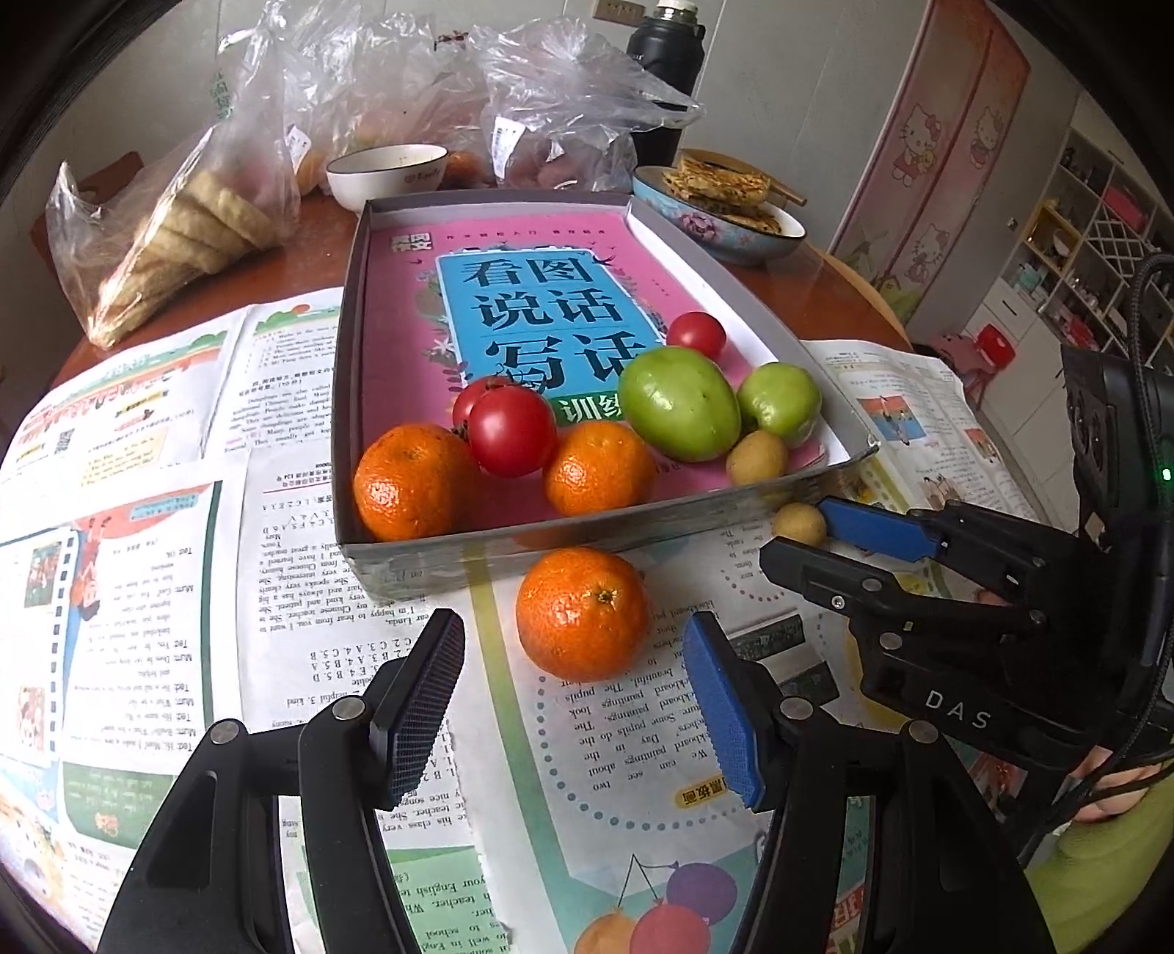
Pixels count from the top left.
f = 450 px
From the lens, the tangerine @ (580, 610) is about 5 in away.
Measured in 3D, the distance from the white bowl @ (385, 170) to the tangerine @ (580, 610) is 14 in.
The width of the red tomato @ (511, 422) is 1 in.
